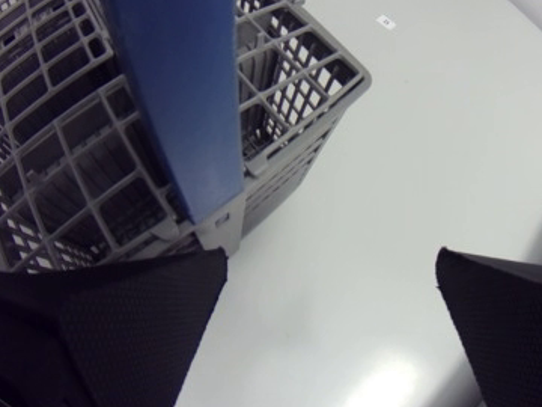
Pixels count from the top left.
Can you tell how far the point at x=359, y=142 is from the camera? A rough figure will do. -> 25 cm
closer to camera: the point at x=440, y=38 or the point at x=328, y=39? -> the point at x=328, y=39
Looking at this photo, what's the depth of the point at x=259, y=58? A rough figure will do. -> 13 cm
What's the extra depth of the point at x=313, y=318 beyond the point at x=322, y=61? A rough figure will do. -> 8 cm
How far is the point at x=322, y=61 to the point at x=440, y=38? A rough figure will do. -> 26 cm
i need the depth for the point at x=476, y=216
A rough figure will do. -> 24 cm
